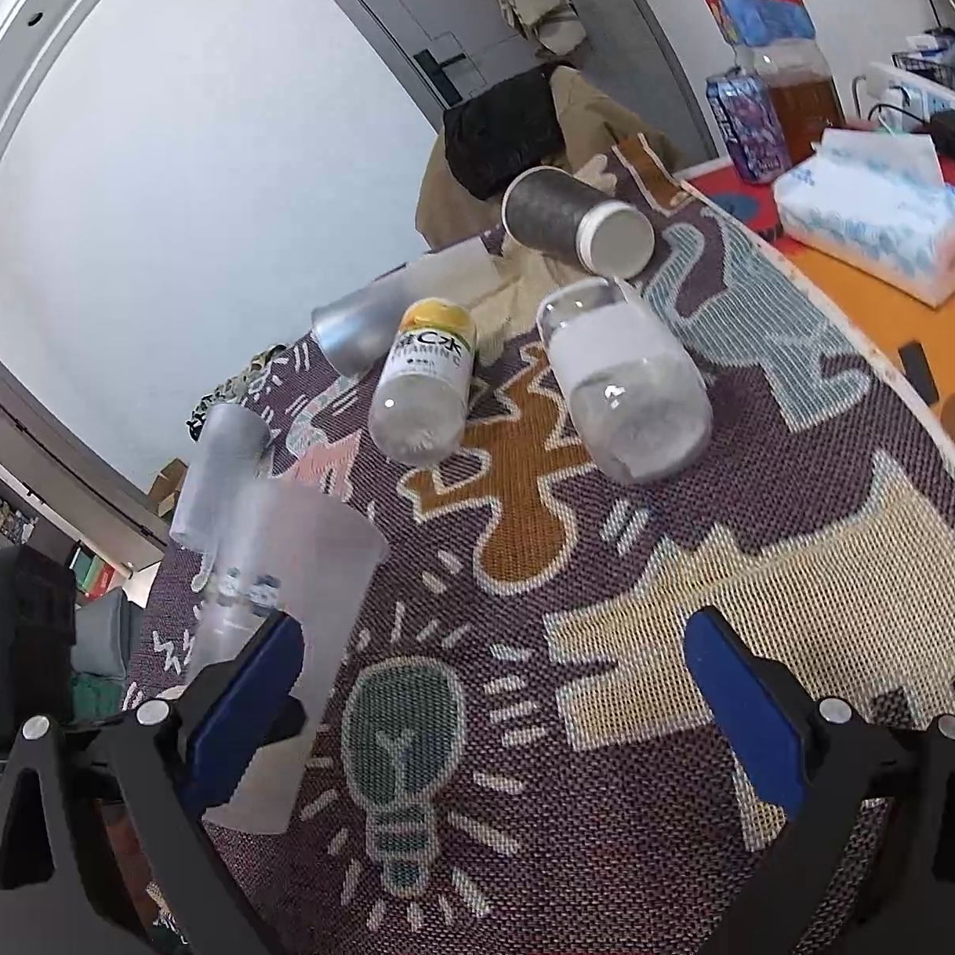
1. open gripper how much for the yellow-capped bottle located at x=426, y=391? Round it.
6cm
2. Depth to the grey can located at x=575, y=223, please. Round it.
33cm
